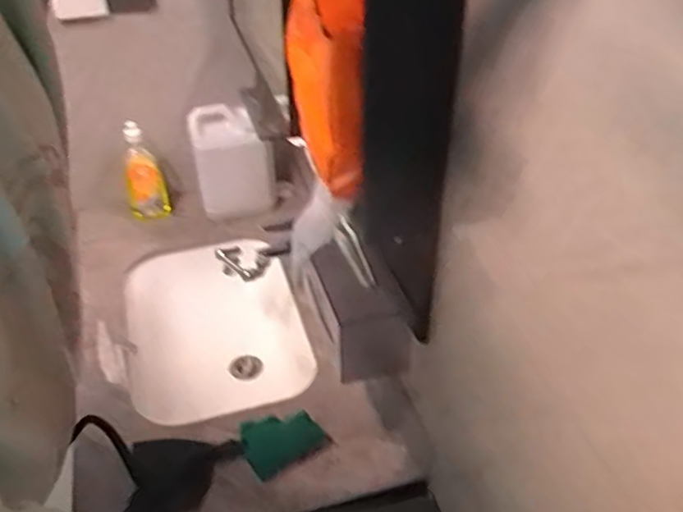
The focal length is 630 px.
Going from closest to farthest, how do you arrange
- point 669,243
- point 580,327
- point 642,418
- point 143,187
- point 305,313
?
point 669,243 → point 642,418 → point 580,327 → point 305,313 → point 143,187

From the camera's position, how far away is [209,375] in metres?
1.181

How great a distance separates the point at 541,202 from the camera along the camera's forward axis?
450 millimetres

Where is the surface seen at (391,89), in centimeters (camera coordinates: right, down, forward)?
(5.0, -16.4, 61.9)

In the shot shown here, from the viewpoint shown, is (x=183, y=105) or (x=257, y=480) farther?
(x=183, y=105)

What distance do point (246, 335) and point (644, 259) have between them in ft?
3.191

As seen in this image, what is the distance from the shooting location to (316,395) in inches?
37.68

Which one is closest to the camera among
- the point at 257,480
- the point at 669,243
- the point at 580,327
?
the point at 669,243

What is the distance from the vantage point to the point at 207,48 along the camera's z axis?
3.941 feet

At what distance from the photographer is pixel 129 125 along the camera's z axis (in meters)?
1.202

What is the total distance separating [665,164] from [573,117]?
0.267 feet

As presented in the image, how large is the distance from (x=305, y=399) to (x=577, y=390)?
1.802 ft

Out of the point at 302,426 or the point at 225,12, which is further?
the point at 225,12

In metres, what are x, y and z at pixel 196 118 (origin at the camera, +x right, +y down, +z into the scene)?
(-0.276, -0.262, 1.190)

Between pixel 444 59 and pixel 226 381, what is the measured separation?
798mm

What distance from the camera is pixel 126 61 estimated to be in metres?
1.246

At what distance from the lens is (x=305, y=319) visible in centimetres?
109.6

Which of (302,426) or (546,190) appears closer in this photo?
(546,190)

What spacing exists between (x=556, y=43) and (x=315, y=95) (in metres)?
0.325

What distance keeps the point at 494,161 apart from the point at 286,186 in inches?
34.90

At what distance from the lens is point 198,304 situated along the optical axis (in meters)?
1.283

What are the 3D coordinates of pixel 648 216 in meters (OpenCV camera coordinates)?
(0.172, -0.022, 0.351)

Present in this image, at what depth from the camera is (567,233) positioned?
43.0cm
